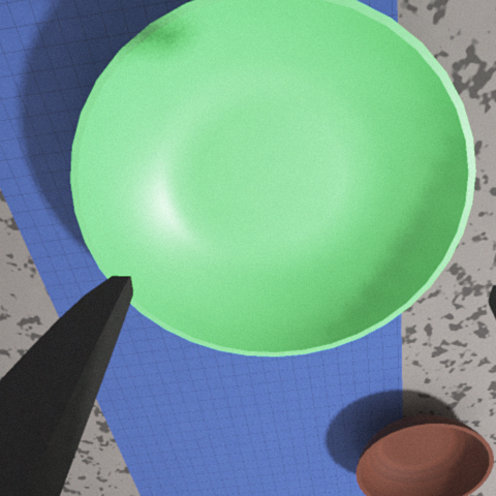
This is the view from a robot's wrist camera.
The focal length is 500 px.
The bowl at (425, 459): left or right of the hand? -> Right, that's it.
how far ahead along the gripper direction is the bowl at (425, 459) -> Around 0.127 m to go.
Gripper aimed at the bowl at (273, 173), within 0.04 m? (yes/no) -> Yes
